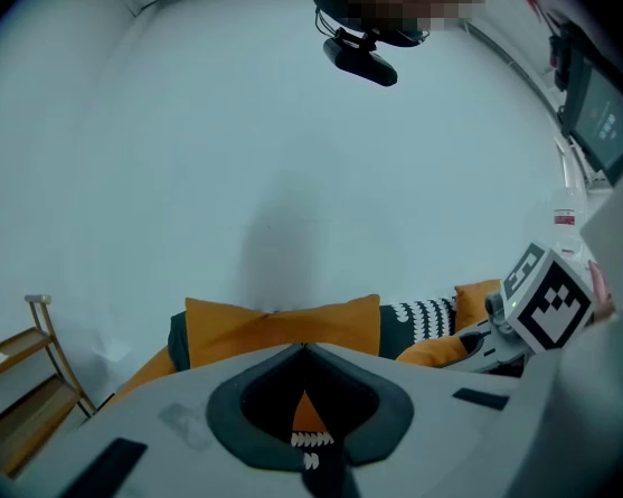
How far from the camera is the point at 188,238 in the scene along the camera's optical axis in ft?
1.490

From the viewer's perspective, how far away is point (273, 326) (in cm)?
34.0

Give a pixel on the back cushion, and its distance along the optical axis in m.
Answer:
(275, 328), 0.338 m

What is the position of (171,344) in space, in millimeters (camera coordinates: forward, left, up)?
(348, 399, -270)

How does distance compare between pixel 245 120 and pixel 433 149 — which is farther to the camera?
pixel 433 149

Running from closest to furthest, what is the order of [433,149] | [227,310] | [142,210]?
[227,310] < [142,210] < [433,149]

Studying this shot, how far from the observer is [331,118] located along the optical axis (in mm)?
505

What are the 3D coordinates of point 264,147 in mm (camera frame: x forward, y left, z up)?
(478, 142, 322)

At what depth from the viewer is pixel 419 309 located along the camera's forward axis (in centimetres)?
50.4

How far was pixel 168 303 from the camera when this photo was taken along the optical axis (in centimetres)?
44.5

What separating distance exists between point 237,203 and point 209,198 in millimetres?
93

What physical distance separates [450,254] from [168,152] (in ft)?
3.657

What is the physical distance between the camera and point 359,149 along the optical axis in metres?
0.524

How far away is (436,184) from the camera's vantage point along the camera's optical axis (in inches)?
22.86

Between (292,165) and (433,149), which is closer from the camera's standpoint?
(292,165)

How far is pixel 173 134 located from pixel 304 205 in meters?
0.535

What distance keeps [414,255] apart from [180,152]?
88.1 cm

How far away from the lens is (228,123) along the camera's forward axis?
45.5 cm
